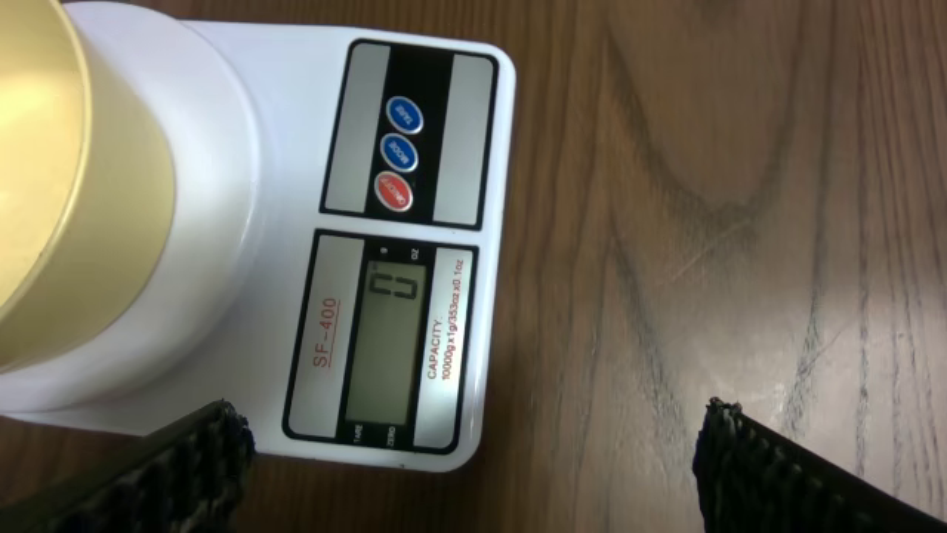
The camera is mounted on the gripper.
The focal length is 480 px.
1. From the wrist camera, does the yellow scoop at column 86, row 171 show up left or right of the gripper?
left
